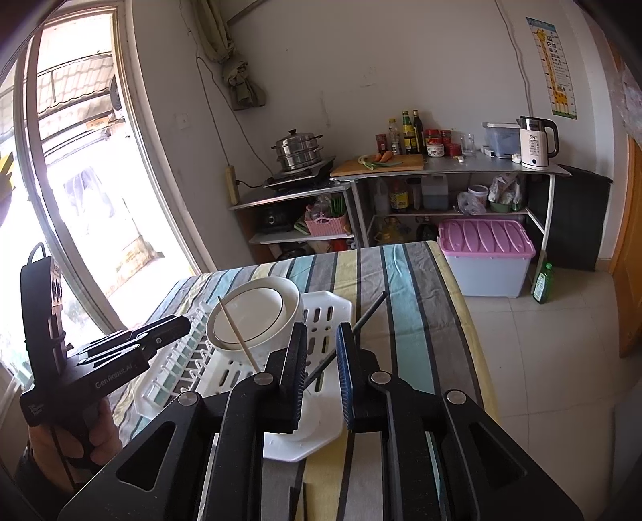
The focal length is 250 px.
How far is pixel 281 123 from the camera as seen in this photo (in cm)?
143.2

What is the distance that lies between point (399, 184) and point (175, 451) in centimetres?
146.2

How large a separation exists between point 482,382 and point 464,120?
4.616 ft

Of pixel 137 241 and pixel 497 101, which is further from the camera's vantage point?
pixel 137 241

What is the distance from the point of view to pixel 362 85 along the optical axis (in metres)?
1.140

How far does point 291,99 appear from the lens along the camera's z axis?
1314 mm

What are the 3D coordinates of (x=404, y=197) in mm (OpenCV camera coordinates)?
(493, -411, 1328)

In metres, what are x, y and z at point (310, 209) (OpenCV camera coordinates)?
(-0.046, -0.319, 1.312)

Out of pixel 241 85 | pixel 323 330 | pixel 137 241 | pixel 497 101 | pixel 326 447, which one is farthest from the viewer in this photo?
pixel 137 241

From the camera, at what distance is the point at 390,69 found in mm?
1019

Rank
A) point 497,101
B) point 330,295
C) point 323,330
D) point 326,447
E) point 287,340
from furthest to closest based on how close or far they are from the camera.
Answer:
1. point 497,101
2. point 330,295
3. point 323,330
4. point 287,340
5. point 326,447

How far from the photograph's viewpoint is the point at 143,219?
263.5cm

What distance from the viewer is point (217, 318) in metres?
0.360

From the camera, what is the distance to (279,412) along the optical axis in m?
0.066

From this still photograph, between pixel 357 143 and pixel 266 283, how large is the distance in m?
1.284

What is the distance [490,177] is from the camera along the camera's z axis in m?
1.127

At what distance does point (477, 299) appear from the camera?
1154 mm

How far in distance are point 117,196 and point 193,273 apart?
2015mm

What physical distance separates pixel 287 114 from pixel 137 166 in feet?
3.247

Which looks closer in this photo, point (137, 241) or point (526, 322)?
point (526, 322)

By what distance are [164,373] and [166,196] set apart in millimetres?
1042

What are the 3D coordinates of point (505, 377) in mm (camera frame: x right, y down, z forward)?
(802, 467, 759)

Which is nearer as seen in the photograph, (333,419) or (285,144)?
(333,419)
